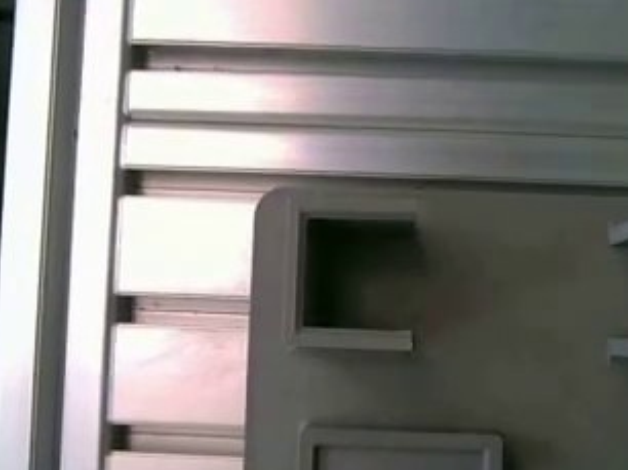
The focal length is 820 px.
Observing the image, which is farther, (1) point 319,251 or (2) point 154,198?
(2) point 154,198

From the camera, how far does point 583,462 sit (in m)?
0.23

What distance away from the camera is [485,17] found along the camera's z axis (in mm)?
258

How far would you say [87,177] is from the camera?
26.2 cm

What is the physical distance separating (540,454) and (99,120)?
171 millimetres

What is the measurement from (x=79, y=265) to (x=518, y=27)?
157mm

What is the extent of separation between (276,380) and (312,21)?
0.11 metres

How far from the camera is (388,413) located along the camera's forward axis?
0.24m

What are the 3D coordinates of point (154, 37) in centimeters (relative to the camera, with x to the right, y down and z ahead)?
(-5.0, -6.2, 26.5)

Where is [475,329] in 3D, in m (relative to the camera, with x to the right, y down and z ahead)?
(0.048, 0.028, 0.241)

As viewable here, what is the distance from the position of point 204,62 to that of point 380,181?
0.07 meters

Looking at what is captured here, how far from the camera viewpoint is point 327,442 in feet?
0.75

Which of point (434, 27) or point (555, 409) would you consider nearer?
point (555, 409)

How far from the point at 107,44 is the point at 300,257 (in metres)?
0.11

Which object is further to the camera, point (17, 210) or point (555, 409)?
point (17, 210)

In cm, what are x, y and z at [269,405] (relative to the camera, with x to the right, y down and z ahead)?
(-1.3, 5.1, 24.3)

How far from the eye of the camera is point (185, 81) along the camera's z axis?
10.38 inches

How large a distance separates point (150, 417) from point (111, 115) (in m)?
0.10

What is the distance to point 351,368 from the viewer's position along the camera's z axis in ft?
0.80

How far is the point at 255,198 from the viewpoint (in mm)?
259

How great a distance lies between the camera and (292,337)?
20.5cm
